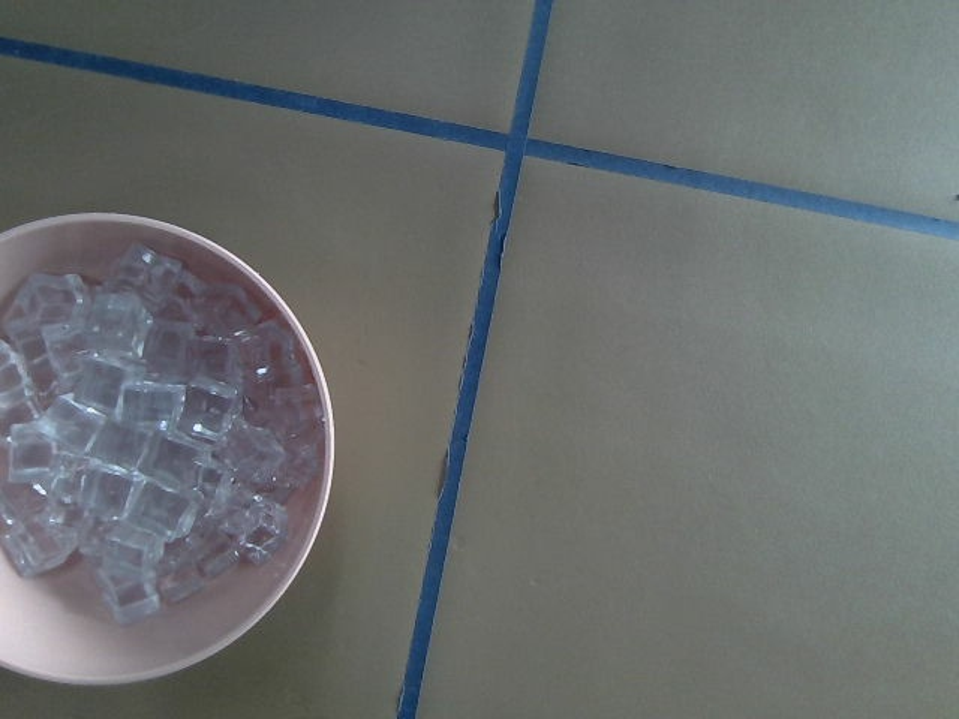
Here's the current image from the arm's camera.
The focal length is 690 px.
Input: narrower than 0.01 metres, the ice at (212, 405)?
(A) Yes
(B) No
Output: B
